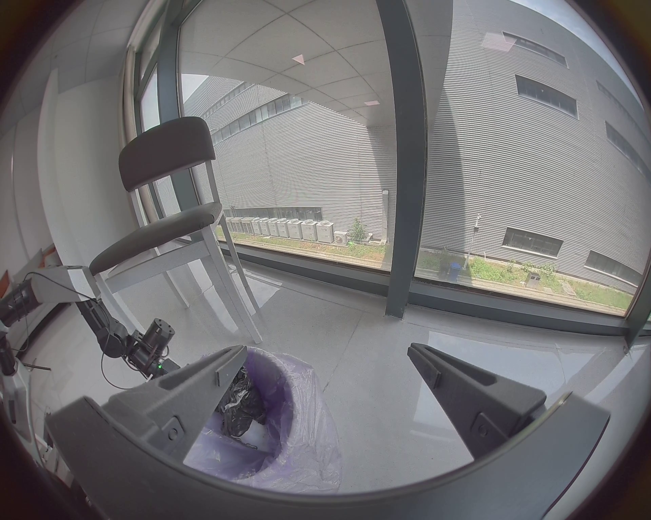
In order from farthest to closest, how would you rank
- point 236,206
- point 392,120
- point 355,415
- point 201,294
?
point 236,206
point 201,294
point 392,120
point 355,415

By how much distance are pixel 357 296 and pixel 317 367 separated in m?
0.323

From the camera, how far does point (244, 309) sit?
468 mm

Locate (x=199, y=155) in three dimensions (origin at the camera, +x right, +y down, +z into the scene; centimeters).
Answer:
(-47.4, -39.7, 51.5)

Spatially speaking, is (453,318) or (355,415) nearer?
(355,415)

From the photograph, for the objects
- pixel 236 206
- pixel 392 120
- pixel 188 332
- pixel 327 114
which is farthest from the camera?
pixel 236 206

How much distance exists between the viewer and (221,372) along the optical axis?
0.194ft

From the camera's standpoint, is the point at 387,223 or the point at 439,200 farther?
the point at 387,223

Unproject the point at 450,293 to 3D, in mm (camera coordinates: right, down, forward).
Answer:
(453, 115, 545)

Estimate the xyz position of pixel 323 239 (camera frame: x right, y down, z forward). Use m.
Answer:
(-0.005, -0.093, 0.771)

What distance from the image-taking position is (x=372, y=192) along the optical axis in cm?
56.4

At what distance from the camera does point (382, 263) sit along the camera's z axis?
684 millimetres

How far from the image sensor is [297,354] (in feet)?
1.651

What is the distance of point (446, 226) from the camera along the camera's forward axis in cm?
49.2

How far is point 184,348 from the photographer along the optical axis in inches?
20.46

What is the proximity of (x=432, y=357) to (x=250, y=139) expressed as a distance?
95.4 cm

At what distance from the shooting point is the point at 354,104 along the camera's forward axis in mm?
435

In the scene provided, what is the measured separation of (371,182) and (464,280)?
0.483 meters

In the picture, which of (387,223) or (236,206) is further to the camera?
(236,206)

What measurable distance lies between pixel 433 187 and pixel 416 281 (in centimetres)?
34.7

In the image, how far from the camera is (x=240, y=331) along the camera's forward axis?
59.2cm

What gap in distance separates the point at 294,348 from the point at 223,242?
107.1 cm

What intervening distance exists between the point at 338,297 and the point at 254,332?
347mm
